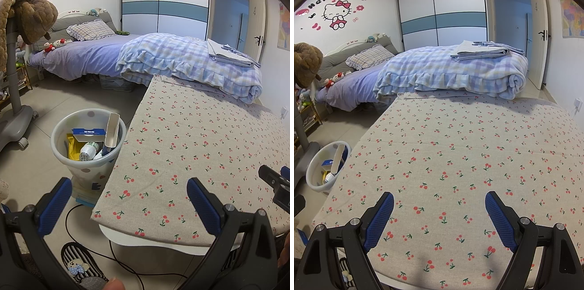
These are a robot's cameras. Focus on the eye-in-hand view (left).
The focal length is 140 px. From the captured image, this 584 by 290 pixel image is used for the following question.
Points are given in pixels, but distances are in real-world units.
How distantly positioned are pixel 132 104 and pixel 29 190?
82.6cm

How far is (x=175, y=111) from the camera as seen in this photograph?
374mm

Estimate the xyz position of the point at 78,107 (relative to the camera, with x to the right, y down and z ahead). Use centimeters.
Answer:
(-46.6, -26.9, 86.5)

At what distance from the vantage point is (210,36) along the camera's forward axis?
1.77 meters

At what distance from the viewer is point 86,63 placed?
29.25 inches

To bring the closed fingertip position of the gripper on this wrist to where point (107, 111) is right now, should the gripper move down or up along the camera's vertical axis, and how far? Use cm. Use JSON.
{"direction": "up", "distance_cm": 12.1}

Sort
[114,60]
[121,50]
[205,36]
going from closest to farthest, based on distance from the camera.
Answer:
[121,50] → [114,60] → [205,36]

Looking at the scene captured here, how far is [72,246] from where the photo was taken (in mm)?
321

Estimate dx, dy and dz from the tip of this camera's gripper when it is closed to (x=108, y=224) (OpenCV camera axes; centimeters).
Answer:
(-3.4, 8.4, 3.8)

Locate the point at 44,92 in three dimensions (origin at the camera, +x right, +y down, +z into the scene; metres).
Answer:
(-0.978, -0.520, 1.013)

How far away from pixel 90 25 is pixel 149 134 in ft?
6.22

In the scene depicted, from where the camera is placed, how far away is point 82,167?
0.805 feet

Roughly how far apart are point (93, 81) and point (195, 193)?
128.3cm

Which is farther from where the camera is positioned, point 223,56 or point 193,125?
point 223,56

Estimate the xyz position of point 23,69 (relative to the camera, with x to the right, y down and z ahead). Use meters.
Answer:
(-1.327, -0.848, 0.891)

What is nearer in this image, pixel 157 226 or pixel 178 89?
pixel 157 226

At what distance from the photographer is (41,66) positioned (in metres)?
0.96

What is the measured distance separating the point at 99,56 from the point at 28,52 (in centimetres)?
122.6

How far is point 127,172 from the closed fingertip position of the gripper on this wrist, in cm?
10.8

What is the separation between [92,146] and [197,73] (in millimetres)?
466

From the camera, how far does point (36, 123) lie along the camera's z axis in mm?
717

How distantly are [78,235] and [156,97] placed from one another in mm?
557

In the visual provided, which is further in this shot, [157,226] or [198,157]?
[198,157]

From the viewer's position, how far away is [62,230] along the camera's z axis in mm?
371

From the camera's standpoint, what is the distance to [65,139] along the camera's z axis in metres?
0.34

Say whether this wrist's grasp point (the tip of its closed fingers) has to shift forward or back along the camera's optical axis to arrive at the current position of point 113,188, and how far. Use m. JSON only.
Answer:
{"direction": "forward", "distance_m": 0.083}

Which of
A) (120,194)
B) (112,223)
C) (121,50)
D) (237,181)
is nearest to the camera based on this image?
(112,223)
